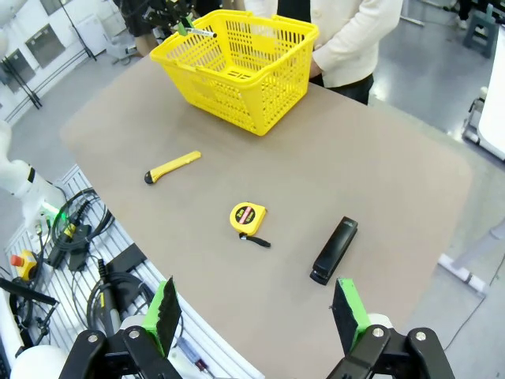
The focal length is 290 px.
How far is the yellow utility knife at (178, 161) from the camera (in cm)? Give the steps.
Actual span ≈ 14.1 cm
Edge pixels: (145, 180), (197, 151)
Span in pixels = √((197 − 145)² + (180 − 151)²) = 60 px
Distance = focal length × actual span / span in pixels = 290 × 14.1 / 60 = 68.2 cm
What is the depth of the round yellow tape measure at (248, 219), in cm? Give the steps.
Actual span ≈ 7.4 cm
Edge pixels: (246, 202), (251, 240)
Span in pixels = √((251 − 246)² + (240 − 202)²) = 38 px
Distance = focal length × actual span / span in pixels = 290 × 7.4 / 38 = 56.5 cm
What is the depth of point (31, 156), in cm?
249.2
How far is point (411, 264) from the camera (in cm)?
44.0
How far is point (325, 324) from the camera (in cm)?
42.3
